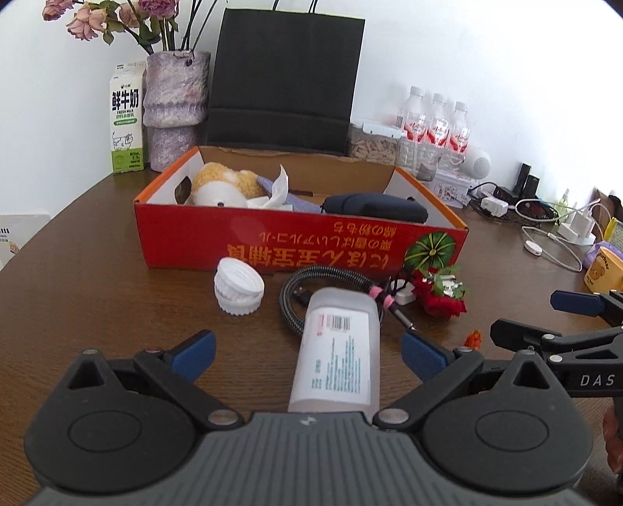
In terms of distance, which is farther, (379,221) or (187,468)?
(379,221)

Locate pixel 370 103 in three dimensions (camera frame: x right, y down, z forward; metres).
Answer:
(0.134, -0.346, 0.561)

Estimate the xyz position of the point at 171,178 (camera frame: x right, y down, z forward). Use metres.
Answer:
(-0.158, -0.095, 0.298)

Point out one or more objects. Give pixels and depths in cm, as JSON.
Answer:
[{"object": "ribbed white plastic cap", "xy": [238, 285], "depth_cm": 21.2}, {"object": "translucent bottle", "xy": [337, 350], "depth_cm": 13.2}, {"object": "tabletop", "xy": [97, 280], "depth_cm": 23.3}, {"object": "cardboard box", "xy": [295, 241], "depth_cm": 25.6}]

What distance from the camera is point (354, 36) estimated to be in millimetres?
383

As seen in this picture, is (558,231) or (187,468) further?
(558,231)

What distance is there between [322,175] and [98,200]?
1.239 feet

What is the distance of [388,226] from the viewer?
0.833 ft

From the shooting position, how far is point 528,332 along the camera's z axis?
135 mm

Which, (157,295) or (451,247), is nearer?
(157,295)

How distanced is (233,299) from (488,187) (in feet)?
2.45

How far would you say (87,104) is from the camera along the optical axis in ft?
1.55

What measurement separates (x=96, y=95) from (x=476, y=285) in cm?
84.2

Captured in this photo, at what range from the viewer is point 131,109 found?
0.43 m

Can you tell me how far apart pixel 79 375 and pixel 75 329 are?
0.17 metres

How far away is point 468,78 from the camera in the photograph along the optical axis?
0.52m

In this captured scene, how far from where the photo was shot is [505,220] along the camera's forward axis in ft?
1.81

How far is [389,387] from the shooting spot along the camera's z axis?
0.19 metres
